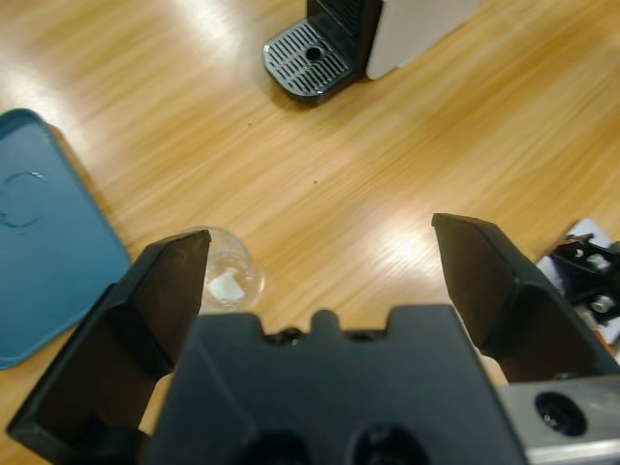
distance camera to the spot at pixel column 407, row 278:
30.5 centimetres
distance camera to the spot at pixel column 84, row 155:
30.6 centimetres
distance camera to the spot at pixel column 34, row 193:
29.3 centimetres
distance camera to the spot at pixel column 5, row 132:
30.0 centimetres
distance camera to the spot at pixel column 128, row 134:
31.2 centimetres
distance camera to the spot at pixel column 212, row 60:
33.3 centimetres
